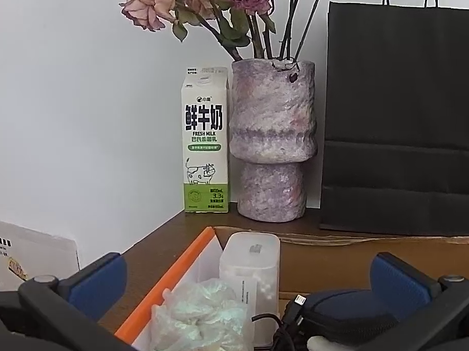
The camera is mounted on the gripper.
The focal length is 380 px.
the white carton @ x=205, y=116, width
Measure in meters. Return JSON. Answer: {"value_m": 0.070}
Report the longest visible dimension of the white carton @ x=205, y=116. Measure in meters. Return JSON. Answer: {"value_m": 0.234}
Give the depth of the white carton @ x=205, y=116 relative to the camera. Measure in meters. Return JSON. Answer: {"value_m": 0.594}
From this vantage point, how far off is the rose @ x=145, y=5? Measure in meters. Return JSON. Answer: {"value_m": 0.450}
